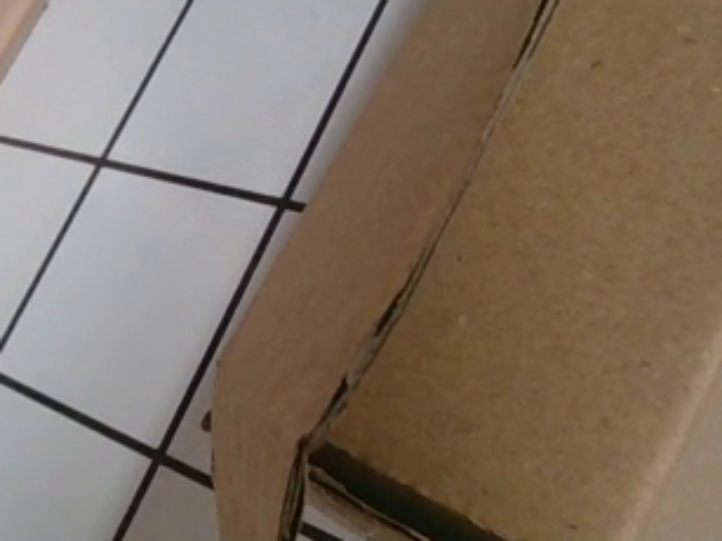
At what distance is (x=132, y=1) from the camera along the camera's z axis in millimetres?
429

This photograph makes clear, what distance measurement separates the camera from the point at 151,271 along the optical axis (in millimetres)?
348

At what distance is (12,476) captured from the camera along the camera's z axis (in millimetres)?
332

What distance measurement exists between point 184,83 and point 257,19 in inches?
1.59

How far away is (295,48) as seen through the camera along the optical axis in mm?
370

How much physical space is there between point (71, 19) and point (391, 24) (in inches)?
7.11

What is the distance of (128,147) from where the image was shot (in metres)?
0.386

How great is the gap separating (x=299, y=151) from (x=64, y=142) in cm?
12.6

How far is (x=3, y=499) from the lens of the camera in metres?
0.329

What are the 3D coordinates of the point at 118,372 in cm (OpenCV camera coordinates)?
(-8.9, 3.7, 33.3)

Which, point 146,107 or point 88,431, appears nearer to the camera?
point 88,431

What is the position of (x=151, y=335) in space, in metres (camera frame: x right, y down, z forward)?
(-0.077, 0.024, 0.334)

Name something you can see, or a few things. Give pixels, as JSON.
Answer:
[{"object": "box", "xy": [676, 154]}]

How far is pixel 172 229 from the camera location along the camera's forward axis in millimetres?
354

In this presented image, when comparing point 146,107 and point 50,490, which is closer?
point 50,490

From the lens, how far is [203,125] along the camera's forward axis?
14.62 inches

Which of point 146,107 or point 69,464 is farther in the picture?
point 146,107
